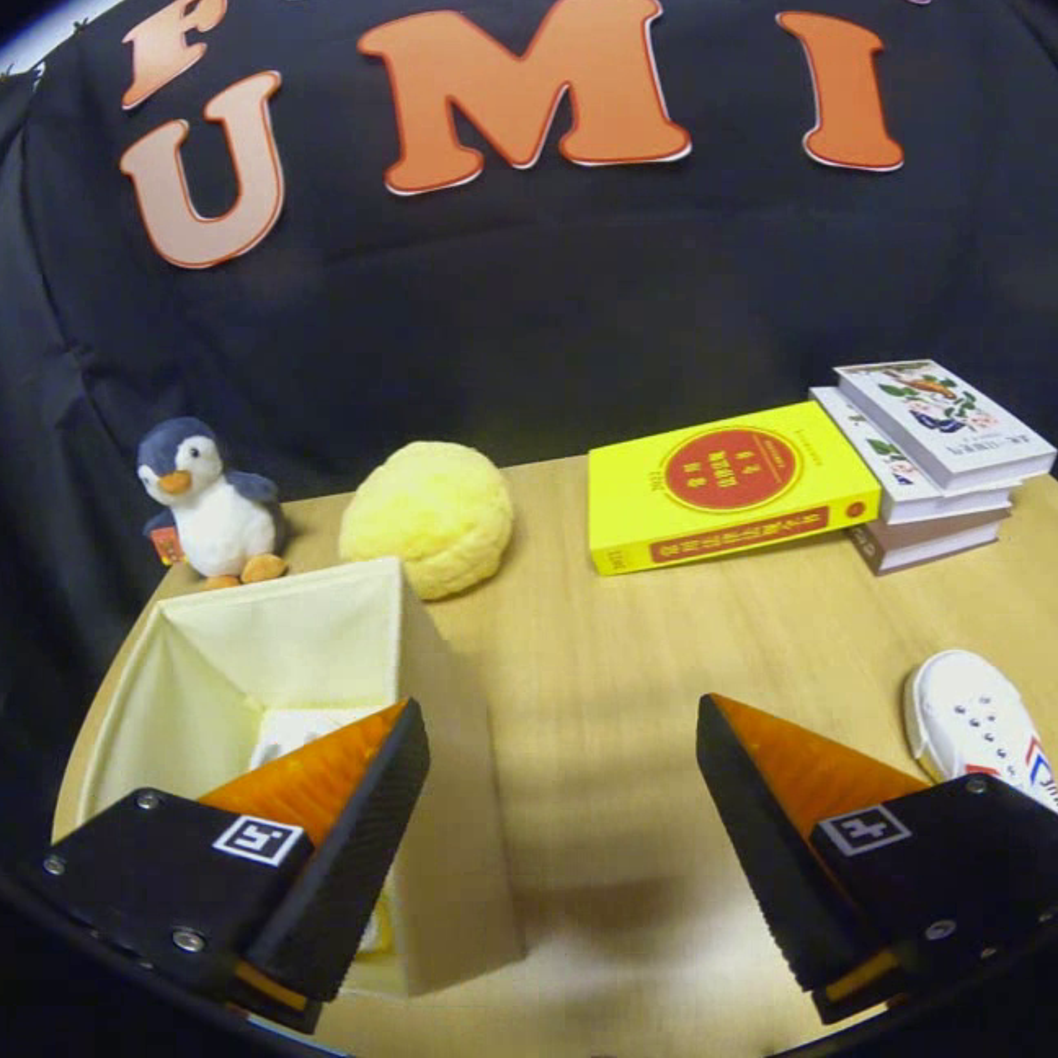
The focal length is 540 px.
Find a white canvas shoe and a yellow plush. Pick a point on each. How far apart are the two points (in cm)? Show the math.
White canvas shoe: at (964, 709), depth ≈ 24.2 cm
Yellow plush: at (426, 513), depth ≈ 43.7 cm
Offset across the image ≈ 39.7 cm
Depth offset = 43.7 - 24.2 = 19.5 cm
Distance = sqrt(offset across the image^2 + depth offset^2) = sqrt(39.7^2 + 19.5^2) = 44.2 cm
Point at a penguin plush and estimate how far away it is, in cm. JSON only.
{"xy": [222, 513], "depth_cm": 50.8}
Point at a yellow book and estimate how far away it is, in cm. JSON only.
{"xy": [753, 480], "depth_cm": 46.2}
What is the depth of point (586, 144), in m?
0.485
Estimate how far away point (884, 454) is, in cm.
45.0
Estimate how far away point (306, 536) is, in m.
0.612
